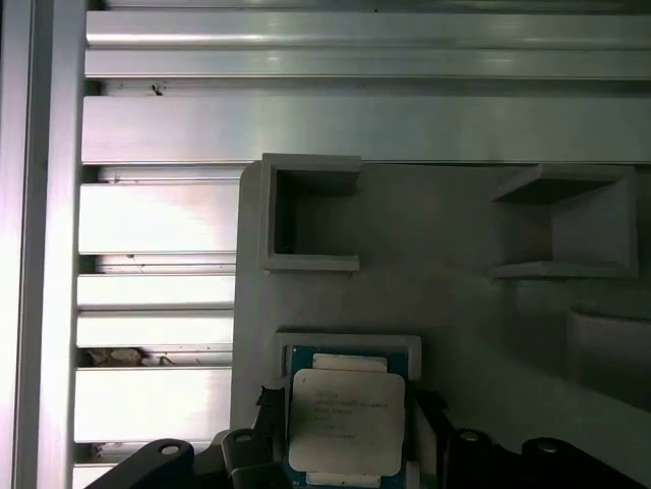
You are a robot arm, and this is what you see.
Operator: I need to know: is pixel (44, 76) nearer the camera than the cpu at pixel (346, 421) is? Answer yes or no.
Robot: no
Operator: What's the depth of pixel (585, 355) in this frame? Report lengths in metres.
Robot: 0.161 metres
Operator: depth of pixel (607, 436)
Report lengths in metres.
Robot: 0.169 metres
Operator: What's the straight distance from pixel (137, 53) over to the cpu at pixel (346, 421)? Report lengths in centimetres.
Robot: 18.3 centimetres
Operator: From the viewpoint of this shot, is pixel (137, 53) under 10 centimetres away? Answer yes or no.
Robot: no
